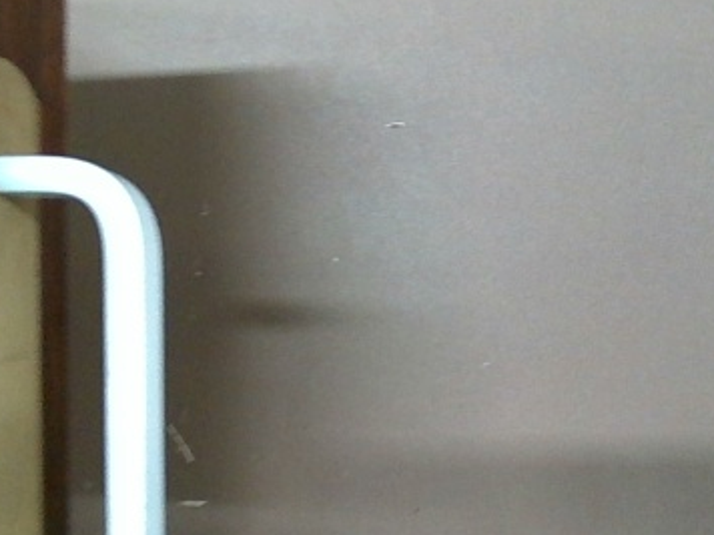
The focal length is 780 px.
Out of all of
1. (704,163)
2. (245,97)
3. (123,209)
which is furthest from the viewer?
(245,97)

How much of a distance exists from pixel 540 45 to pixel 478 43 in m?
0.023

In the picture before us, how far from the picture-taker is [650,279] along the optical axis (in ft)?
0.920

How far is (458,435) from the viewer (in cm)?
29.0

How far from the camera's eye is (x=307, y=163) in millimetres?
297

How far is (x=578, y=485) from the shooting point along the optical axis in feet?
0.931

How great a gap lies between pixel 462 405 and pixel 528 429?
1.02 inches

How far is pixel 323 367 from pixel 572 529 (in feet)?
0.363

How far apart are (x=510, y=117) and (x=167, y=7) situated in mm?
139

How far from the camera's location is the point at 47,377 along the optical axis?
176 mm

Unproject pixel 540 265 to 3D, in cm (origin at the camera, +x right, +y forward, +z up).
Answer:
(6.7, 28.6, 0.1)

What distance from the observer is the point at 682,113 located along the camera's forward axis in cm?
27.9

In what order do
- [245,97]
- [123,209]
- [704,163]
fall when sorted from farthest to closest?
1. [245,97]
2. [704,163]
3. [123,209]

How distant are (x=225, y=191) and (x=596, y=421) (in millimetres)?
164

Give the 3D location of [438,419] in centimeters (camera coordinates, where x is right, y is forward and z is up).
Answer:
(3.1, 29.1, -5.7)

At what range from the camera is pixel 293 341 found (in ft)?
0.978

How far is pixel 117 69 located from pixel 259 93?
5.8cm

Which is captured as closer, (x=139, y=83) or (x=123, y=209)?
(x=123, y=209)

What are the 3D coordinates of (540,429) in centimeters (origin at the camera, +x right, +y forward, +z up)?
(6.8, 28.6, -6.0)

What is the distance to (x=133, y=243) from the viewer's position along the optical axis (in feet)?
0.496

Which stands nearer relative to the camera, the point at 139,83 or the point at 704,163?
the point at 704,163

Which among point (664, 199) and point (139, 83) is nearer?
point (664, 199)

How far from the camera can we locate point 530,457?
0.286 m
